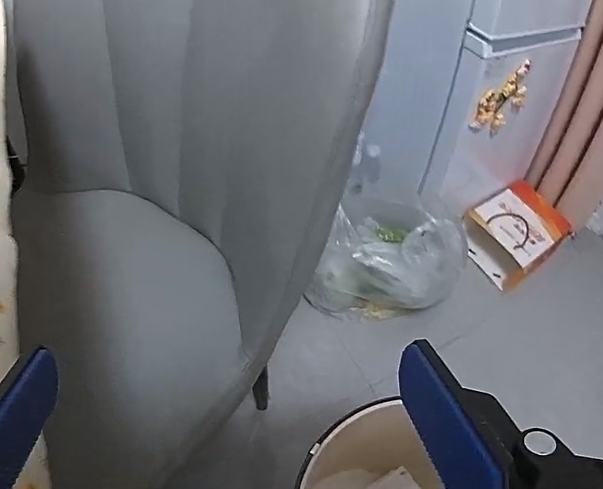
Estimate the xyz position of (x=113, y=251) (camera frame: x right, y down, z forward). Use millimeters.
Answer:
(-227, 10, 543)

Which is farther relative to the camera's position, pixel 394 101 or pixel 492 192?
pixel 492 192

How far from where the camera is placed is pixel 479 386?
37.41 inches

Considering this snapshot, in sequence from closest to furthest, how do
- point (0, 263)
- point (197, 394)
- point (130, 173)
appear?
point (0, 263), point (197, 394), point (130, 173)

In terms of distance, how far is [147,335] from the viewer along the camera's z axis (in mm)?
479

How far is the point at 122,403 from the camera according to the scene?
42.8cm

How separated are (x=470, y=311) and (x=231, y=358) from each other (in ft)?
2.51

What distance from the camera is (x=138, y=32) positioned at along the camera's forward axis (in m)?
0.47

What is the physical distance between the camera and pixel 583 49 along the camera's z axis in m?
0.95

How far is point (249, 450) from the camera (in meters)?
0.83

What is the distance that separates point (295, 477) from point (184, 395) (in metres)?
0.47

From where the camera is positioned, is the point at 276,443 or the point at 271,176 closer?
the point at 271,176

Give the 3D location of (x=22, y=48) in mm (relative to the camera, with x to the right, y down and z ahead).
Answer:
(-341, -245, 480)

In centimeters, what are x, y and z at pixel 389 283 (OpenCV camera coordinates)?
(17.5, 7.7, 92.7)

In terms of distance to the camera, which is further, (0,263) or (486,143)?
(486,143)

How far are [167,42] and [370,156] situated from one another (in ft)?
2.24

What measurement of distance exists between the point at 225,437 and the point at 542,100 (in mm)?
1025

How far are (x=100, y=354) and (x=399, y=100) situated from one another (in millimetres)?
800

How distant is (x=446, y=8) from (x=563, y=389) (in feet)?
2.81

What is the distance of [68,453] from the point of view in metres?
0.38

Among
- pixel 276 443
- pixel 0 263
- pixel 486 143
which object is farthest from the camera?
pixel 486 143

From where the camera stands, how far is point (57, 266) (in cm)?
51.6

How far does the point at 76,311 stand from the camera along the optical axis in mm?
483
